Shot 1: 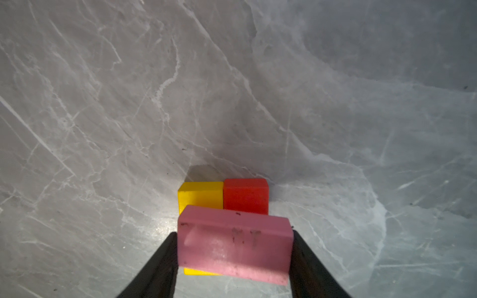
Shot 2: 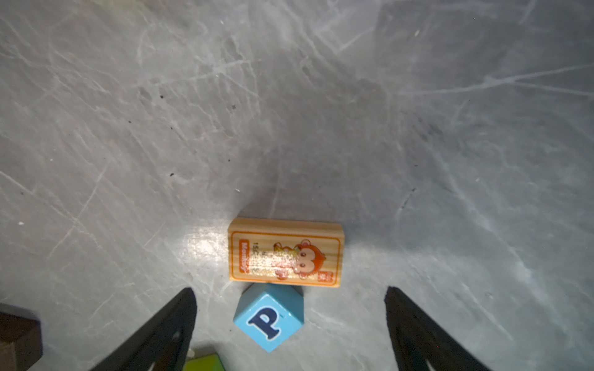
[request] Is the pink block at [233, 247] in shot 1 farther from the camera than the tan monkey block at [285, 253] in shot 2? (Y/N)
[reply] N
